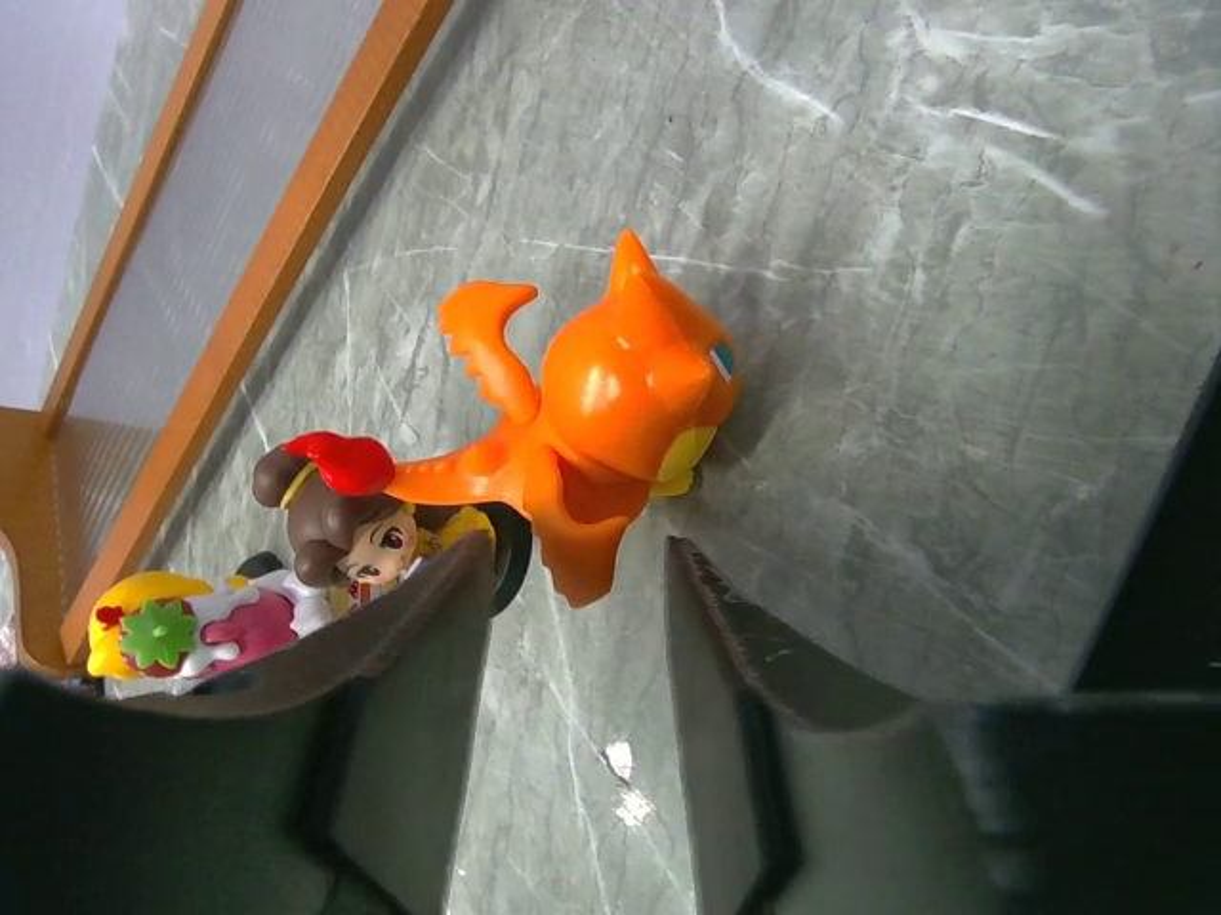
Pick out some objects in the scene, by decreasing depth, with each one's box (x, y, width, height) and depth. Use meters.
- black object: [235, 551, 49, 29]; 0.295 m
- wooden frame: [19, 0, 435, 675]; 0.233 m
- yellow and pink toy figurine: [88, 570, 246, 111]; 0.196 m
- brown-haired doll figurine: [252, 448, 244, 156]; 0.174 m
- orange dragon toy: [284, 233, 456, 373]; 0.139 m
- black object: [1076, 358, 145, 334]; 0.112 m

